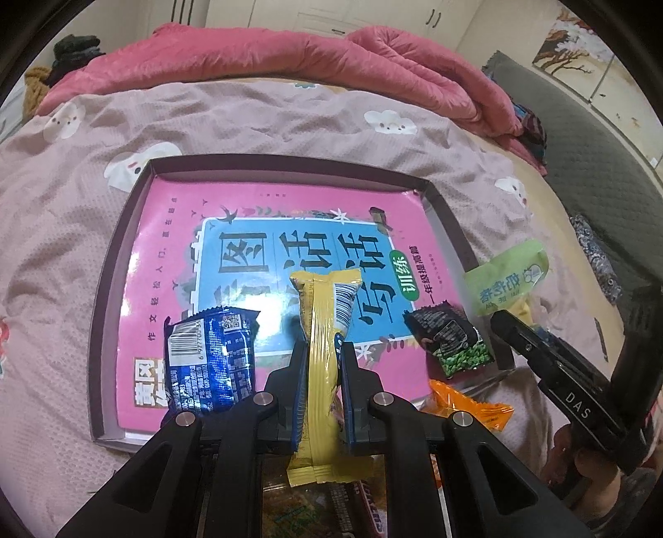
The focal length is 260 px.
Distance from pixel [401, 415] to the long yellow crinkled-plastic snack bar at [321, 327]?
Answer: 2.2 inches.
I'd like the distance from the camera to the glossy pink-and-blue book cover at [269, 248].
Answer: 7.6 inches.
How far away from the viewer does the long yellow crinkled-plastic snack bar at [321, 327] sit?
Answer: 4.4 inches.
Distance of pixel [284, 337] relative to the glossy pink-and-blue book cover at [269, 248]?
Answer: 2.8 inches.
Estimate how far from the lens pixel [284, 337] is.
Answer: 6.4 inches.
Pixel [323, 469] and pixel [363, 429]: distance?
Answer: 1.5 inches.
